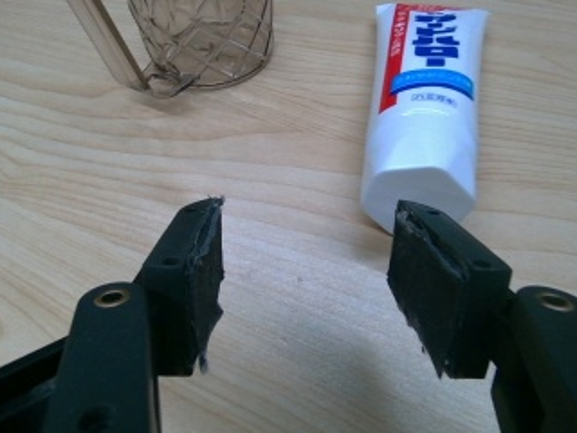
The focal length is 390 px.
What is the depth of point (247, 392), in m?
0.123
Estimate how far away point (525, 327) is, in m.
0.064
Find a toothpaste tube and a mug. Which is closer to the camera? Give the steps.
Toothpaste tube: at (421, 163), depth: about 11.9 cm
Mug: at (208, 36), depth: about 18.8 cm
Comparison: 11.9 < 18.8
Answer: toothpaste tube
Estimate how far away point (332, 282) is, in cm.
14.2
